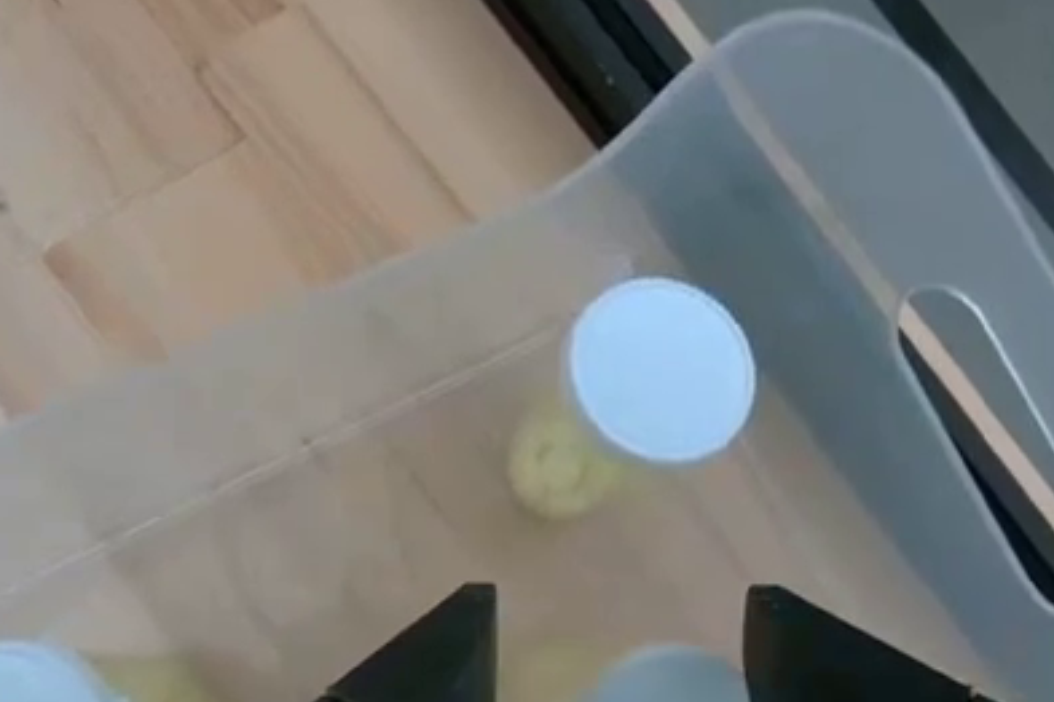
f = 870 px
- Tell me if the white cap located at (658, 355) is wider than 0.056m.
- No
